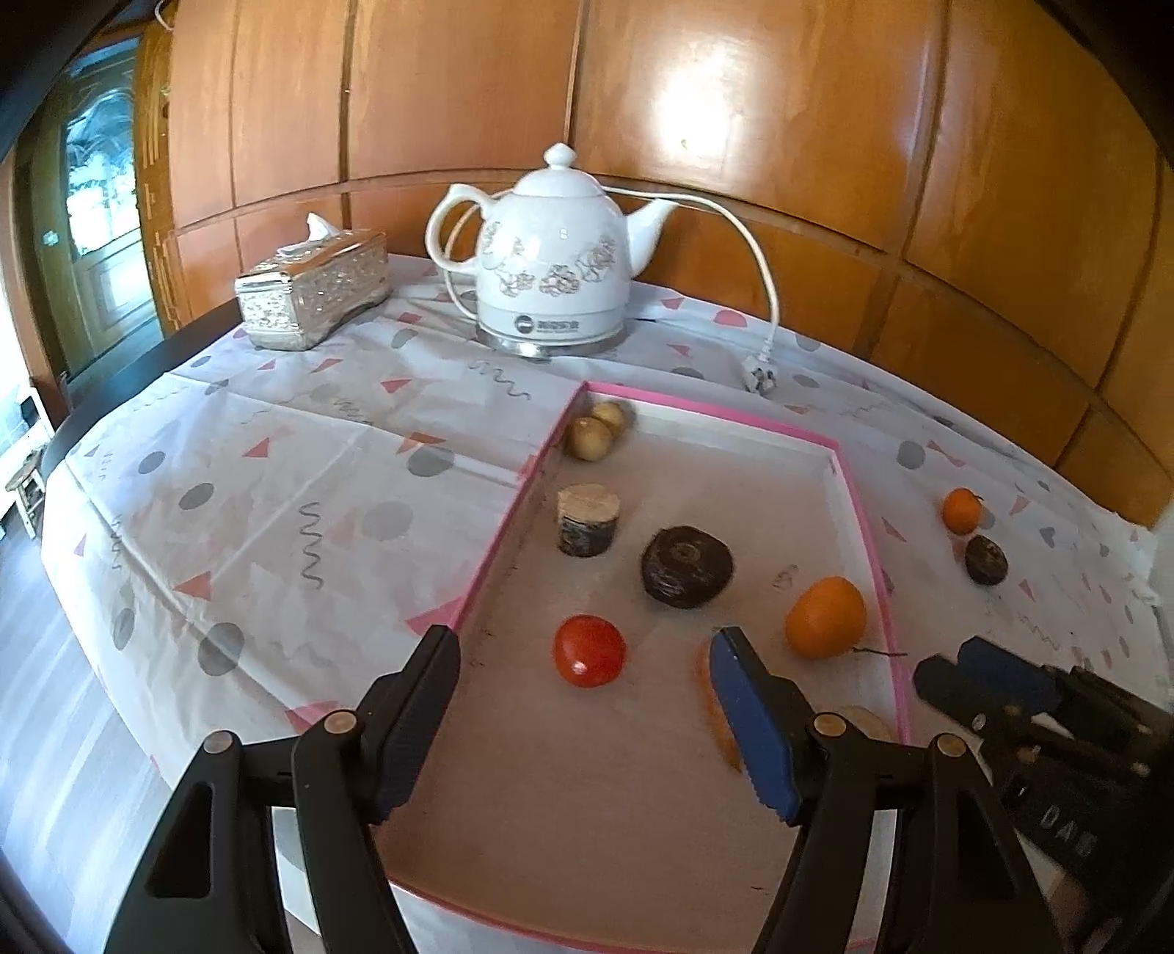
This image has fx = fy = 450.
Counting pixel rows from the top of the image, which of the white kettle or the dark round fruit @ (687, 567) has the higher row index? the dark round fruit
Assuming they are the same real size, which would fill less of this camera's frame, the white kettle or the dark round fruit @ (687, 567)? the white kettle
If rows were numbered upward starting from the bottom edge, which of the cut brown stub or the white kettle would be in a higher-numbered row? the white kettle
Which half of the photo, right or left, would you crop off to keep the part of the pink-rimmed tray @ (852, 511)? left
